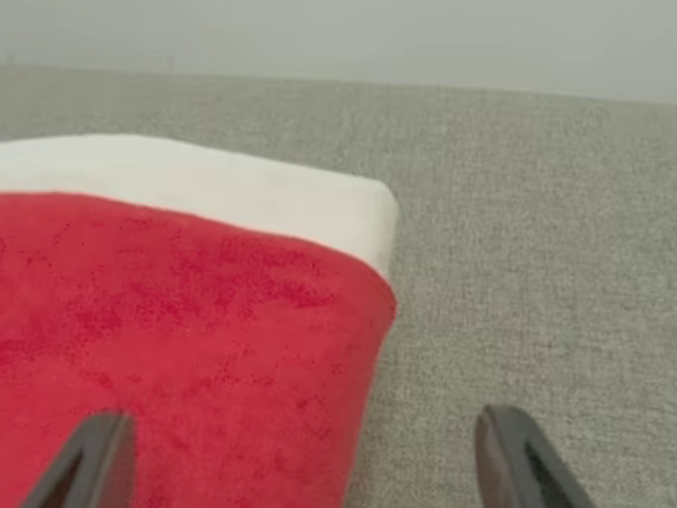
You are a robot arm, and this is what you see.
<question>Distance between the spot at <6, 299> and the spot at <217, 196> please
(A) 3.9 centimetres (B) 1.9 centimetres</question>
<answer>(A)</answer>
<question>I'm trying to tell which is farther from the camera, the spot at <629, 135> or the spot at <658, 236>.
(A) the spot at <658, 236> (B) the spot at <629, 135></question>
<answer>(B)</answer>
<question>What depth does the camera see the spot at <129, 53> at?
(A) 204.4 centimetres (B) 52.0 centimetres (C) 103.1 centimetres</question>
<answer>(B)</answer>
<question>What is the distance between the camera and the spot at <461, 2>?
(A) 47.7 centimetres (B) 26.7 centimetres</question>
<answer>(A)</answer>
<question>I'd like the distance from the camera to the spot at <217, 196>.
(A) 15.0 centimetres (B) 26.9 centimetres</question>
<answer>(A)</answer>
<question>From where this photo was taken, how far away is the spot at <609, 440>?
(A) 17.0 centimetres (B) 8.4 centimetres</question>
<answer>(A)</answer>
